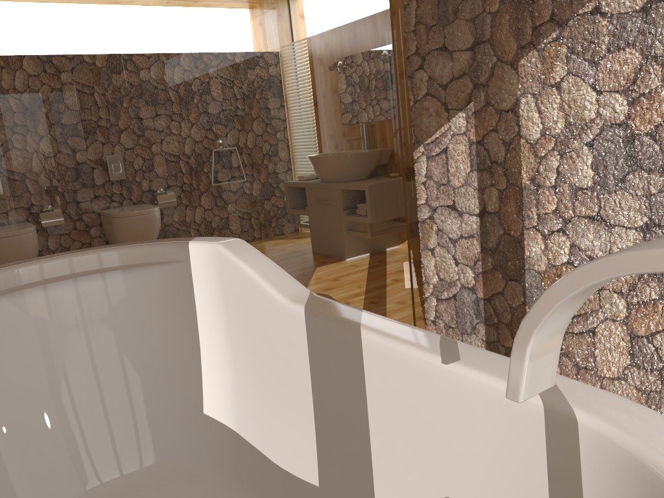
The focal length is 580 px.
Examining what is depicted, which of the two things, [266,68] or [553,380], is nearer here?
[553,380]

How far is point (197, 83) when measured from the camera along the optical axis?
494 cm

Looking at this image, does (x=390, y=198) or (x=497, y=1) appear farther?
(x=390, y=198)

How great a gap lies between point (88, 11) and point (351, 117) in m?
2.17

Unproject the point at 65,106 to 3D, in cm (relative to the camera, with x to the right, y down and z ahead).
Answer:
(-203, -108, 438)

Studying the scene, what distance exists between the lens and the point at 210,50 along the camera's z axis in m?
4.97

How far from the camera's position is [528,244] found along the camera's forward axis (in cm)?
197

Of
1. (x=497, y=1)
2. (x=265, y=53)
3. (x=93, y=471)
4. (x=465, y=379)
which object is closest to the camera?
(x=465, y=379)

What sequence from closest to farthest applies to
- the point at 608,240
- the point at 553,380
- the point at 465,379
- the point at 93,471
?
1. the point at 553,380
2. the point at 465,379
3. the point at 93,471
4. the point at 608,240

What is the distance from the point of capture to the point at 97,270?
163 cm

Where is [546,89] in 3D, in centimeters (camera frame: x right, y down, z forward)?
(67, -50, 179)

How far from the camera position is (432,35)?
2.13m

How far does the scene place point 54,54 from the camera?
4.30m

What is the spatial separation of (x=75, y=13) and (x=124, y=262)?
3.51 m

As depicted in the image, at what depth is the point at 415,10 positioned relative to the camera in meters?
2.18

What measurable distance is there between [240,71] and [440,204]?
135 inches

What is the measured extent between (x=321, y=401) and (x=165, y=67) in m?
4.23

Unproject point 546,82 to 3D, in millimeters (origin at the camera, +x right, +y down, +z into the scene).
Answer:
(667, -520, 1789)

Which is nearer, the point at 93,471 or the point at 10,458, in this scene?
the point at 10,458

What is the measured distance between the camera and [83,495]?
1.51 metres

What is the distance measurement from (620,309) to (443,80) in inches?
39.9

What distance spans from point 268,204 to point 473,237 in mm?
3500

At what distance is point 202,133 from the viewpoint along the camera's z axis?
5011 millimetres
